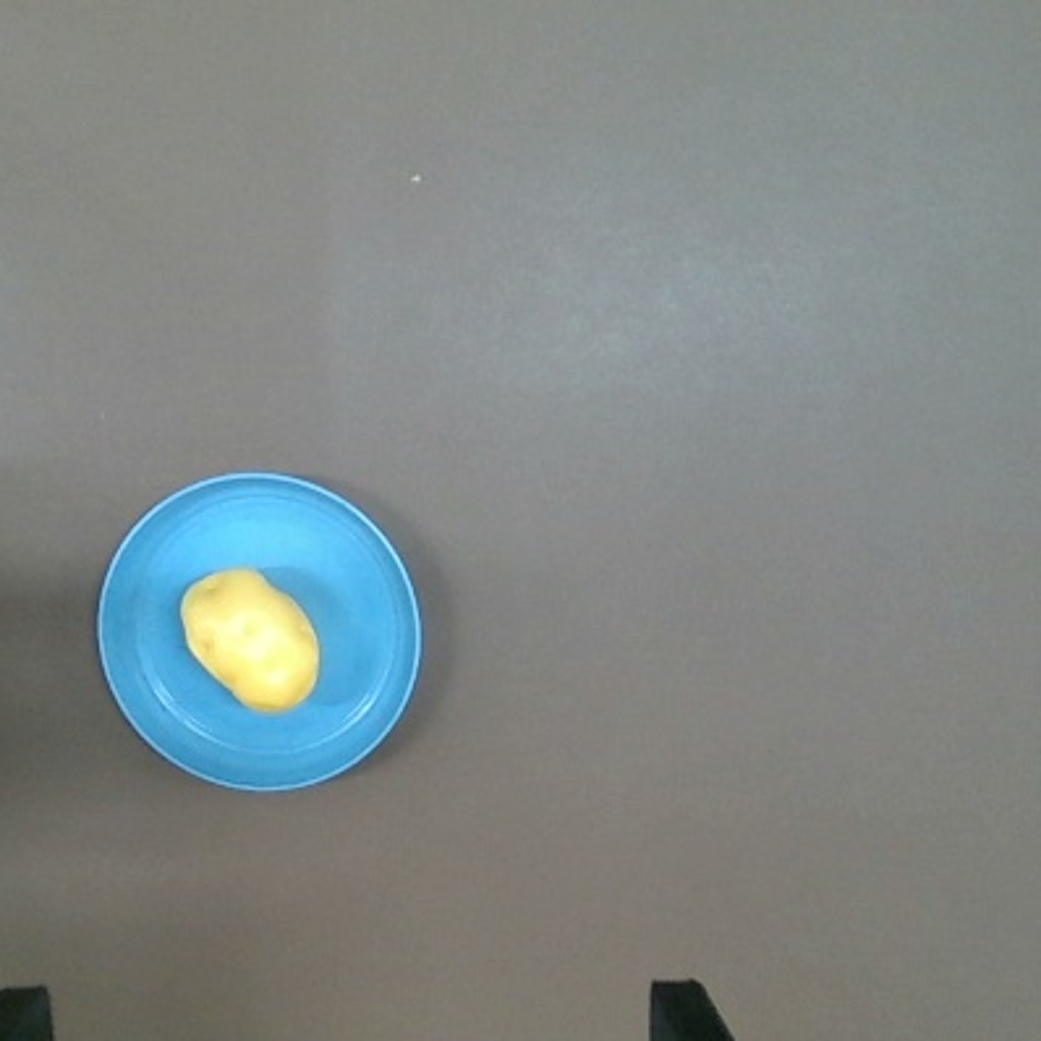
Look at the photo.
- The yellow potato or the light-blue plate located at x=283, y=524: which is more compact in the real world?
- the yellow potato
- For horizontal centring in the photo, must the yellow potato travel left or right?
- right
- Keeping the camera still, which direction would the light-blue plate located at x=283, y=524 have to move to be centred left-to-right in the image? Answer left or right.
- right
